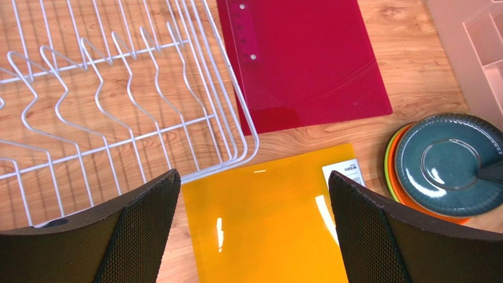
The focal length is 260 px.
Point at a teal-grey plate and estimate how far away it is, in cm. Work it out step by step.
Location: (451, 144)
Opposite edges: (449, 113), (449, 215)
Size in the image = 215 - 113 = 102 px
Actual size ~ 14.7 cm
Depth = focal length * actual size / size in the image = 260 * 14.7 / 102 = 37.5 cm
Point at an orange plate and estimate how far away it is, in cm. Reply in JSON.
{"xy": [399, 191], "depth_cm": 34.5}
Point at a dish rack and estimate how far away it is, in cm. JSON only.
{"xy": [118, 78], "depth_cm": 33.8}
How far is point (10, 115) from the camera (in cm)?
30.4
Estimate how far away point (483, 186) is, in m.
0.352
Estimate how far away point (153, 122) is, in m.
0.334
